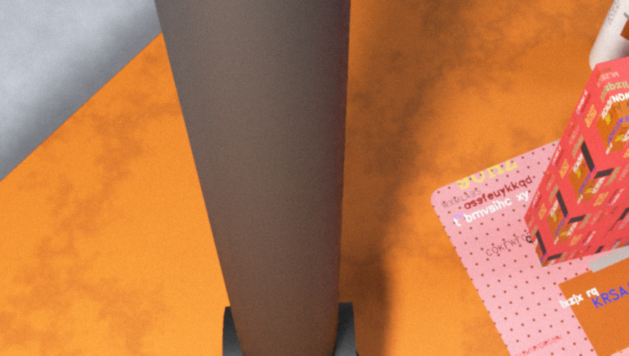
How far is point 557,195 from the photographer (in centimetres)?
88.0

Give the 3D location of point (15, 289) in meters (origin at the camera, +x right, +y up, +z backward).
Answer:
(-0.280, -0.105, -0.968)

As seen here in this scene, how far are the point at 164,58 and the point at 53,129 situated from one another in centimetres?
71.2

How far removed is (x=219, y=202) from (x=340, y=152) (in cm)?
6.2

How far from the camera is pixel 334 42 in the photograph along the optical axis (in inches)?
15.06

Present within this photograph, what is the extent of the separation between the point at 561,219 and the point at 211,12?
606mm

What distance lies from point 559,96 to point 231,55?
74.3 centimetres

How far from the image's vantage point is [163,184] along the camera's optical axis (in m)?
1.011

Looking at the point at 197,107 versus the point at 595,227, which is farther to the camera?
the point at 595,227

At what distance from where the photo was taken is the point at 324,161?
46.0 centimetres

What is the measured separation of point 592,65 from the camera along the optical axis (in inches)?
41.64

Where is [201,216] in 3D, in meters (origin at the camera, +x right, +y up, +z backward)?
(-0.109, -0.038, -0.997)

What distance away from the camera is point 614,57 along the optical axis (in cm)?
101.3

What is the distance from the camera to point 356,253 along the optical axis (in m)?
0.980

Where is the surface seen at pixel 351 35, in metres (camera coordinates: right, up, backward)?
(0.038, 0.149, -1.080)

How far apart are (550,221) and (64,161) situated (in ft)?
1.546

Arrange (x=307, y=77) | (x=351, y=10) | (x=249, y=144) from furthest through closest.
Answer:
(x=351, y=10), (x=249, y=144), (x=307, y=77)

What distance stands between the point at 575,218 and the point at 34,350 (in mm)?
496

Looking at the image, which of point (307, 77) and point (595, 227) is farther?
point (595, 227)

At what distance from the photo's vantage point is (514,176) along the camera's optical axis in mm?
1012

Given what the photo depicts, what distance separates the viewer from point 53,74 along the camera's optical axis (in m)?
1.767

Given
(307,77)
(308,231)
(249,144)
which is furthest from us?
(308,231)
